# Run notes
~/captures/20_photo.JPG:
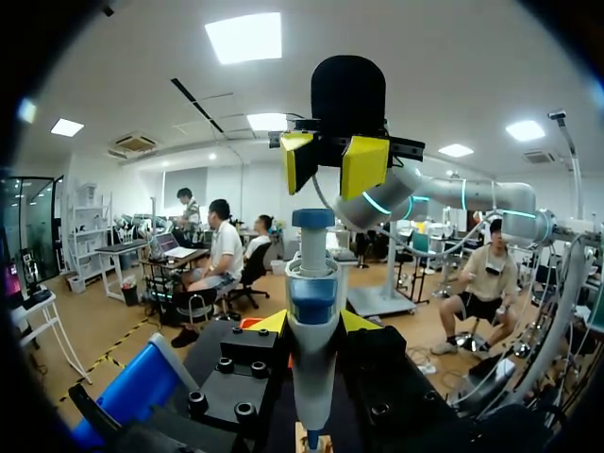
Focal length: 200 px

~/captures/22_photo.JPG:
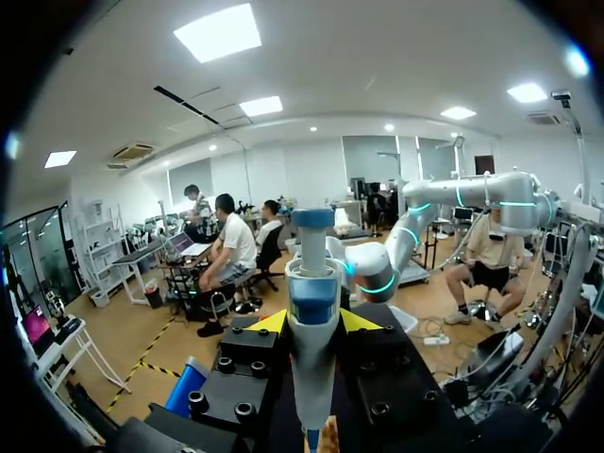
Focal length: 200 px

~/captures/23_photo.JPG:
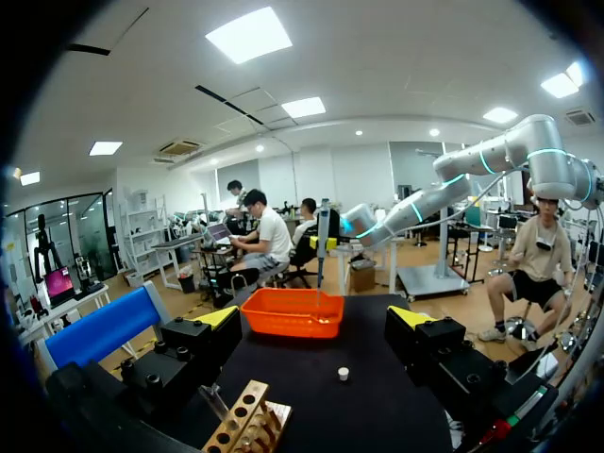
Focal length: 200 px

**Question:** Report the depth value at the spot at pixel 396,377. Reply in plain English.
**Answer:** About 0.33 meters from the camera.

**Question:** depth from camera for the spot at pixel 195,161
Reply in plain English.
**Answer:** Around 4.17 meters.

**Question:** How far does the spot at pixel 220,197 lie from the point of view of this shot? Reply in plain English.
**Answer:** Somewhere near 5.97 meters.

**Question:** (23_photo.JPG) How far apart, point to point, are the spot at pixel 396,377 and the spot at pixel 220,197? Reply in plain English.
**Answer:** It's about 6.64 meters.

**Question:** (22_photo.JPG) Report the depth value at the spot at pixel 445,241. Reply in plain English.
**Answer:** Estimated at 3.47 meters.

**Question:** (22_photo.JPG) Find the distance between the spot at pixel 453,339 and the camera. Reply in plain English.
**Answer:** Looks like 1.22 meters.

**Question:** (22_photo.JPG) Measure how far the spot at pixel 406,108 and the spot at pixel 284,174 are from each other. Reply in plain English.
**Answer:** They're about 3.40 meters apart.

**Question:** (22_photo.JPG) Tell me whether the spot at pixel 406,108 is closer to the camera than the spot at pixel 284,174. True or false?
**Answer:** True

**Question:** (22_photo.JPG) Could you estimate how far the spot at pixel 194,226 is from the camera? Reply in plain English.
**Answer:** The spot at pixel 194,226 sits about 2.88 meters away.

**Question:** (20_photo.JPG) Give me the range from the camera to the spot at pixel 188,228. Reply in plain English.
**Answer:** I'd say 2.57 meters.

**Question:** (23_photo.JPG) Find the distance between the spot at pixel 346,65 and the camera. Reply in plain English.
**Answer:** Maybe 1.60 meters.

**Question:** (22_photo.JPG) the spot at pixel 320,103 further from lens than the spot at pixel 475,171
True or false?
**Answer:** False

